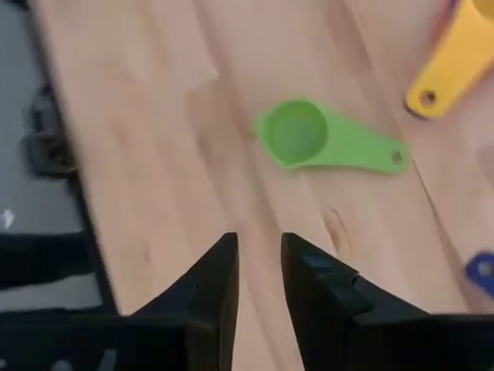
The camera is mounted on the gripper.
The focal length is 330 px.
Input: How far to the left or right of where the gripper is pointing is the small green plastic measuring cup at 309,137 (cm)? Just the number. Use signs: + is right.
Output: 6.0
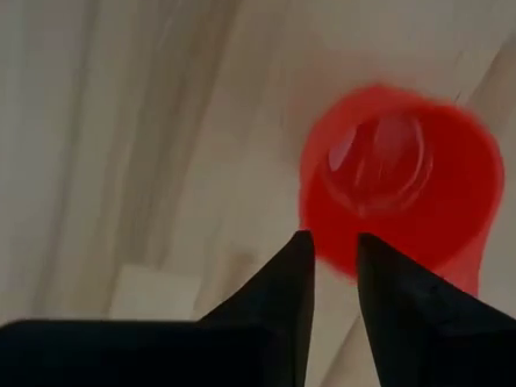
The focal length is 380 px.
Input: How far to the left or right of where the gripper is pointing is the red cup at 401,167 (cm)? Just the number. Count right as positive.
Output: 3.3
